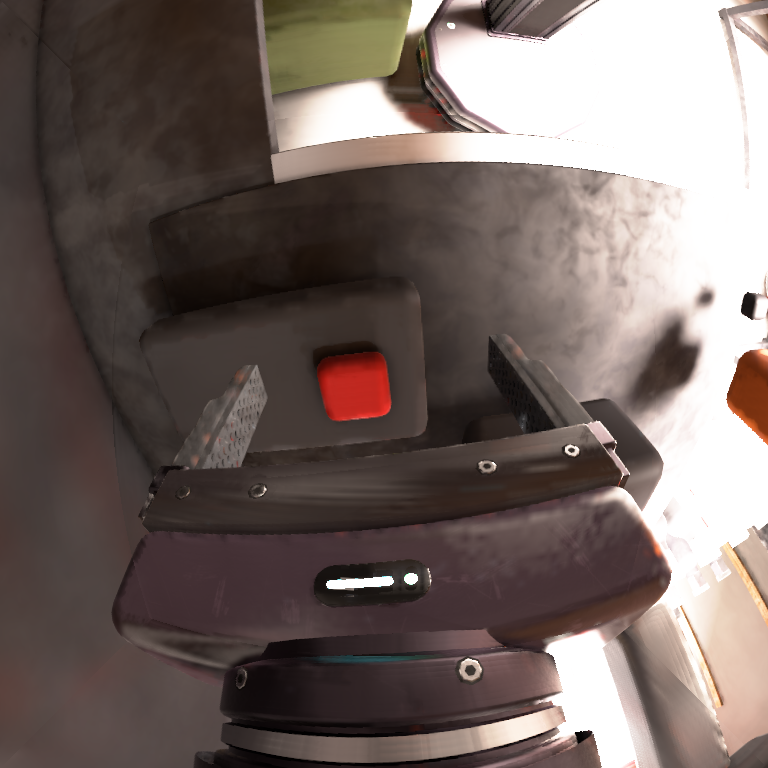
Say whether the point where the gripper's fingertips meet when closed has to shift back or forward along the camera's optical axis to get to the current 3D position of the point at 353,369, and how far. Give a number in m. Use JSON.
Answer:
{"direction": "forward", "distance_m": 0.094}

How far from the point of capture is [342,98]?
82.6 cm

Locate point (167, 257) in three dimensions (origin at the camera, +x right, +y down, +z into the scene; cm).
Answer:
(-21.5, -12.6, 28.2)

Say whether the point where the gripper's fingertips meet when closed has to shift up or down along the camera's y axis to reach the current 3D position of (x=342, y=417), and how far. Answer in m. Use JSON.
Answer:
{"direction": "down", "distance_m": 0.035}

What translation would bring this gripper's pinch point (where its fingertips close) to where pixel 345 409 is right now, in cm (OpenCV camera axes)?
(-2.6, 2.8, 11.1)

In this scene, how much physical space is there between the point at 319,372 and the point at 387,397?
0.188 feet

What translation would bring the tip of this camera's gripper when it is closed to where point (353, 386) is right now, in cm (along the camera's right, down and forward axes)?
(-1.8, 1.0, 10.0)

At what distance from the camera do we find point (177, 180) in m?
0.251

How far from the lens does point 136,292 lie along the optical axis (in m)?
0.304

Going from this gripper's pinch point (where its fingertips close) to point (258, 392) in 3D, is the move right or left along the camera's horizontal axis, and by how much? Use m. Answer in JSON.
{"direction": "left", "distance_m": 0.055}

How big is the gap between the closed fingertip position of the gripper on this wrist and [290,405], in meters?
0.156

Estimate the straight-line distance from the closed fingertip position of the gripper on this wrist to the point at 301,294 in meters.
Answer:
0.133

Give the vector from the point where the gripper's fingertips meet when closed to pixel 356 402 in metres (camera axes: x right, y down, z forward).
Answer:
(-0.017, 0.023, 0.108)

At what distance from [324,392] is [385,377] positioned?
4.9 cm

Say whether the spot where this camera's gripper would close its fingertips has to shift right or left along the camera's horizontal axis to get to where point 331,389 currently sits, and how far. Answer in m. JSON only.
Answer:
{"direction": "left", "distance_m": 0.035}

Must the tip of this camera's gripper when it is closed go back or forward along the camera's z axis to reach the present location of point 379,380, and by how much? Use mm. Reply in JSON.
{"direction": "forward", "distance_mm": 99}

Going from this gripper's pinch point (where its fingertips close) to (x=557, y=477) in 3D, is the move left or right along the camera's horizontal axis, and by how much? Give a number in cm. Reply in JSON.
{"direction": "right", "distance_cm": 4.1}

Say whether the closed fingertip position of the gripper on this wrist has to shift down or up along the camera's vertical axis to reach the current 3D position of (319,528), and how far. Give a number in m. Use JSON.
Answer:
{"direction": "down", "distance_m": 0.036}

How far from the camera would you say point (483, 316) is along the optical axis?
332 mm

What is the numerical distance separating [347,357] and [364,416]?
0.051m
